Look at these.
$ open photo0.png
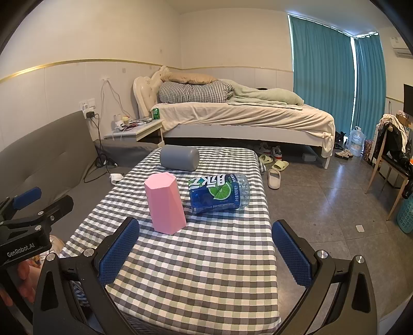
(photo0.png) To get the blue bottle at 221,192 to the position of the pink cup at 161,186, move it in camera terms 94 millimeters to the left, 14 millimeters up and 49 millimeters back.
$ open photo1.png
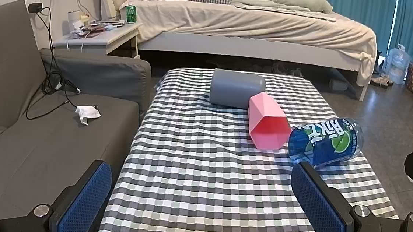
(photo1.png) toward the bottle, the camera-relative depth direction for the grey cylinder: closer
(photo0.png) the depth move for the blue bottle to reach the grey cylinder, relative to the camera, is farther
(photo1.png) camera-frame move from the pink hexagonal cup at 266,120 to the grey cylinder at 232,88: 40 millimeters to the left, 51 millimeters up and 96 millimeters forward
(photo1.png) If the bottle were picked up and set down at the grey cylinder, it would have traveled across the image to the left.
